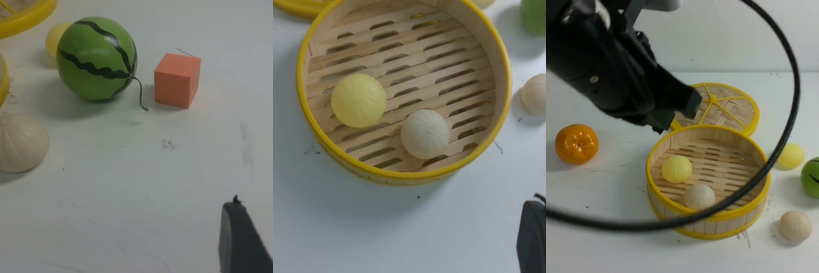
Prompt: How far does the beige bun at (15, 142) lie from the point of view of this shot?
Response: The beige bun at (15, 142) sits 28 centimetres from the camera.

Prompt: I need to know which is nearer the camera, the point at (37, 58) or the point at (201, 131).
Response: Of the point at (37, 58) and the point at (201, 131), the one in front from the camera's view is the point at (201, 131).

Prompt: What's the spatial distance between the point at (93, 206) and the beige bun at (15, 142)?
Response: In the real scene, the point at (93, 206) and the beige bun at (15, 142) are separated by 8 centimetres, point to point.

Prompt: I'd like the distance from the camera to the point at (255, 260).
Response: The depth of the point at (255, 260) is 8 centimetres.

